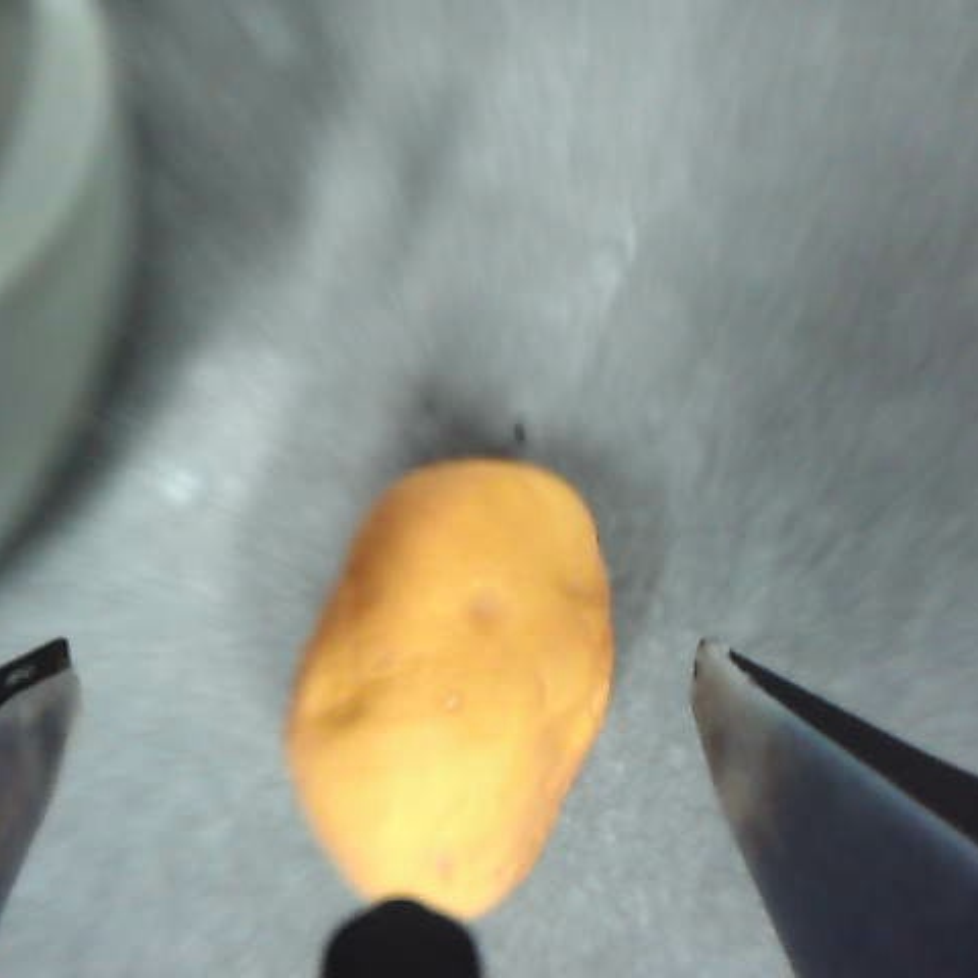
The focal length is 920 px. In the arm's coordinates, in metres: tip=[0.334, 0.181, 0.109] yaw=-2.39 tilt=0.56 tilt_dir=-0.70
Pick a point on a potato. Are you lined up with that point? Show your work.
Potato: at (455, 671)
Where the gripper would land: (401, 663)
Error right in the image ≈ 0.010 m
Error up in the image ≈ -0.001 m
Image right, in the arm's axes = (cos(yaw), sin(yaw)) = (cos(-2.39), sin(-2.39)) = (-0.731, -0.683)
Image up, in the arm's axes = (-sin(yaw), cos(yaw)) = (0.683, -0.731)
Move = error right × image right + error up × image up = 0.010 × (-0.731, -0.683) + (-0.001) × (0.683, -0.731) = (-0.008, -0.006) m
Goal = tip + move = (0.334, 0.181) + (-0.008, -0.006) = (0.326, 0.175) m
Length of the move = √((-0.008)² + (-0.006)²) = 0.010 m
Lined up (within 0.02 m)? 0.010 < 0.02, so yes
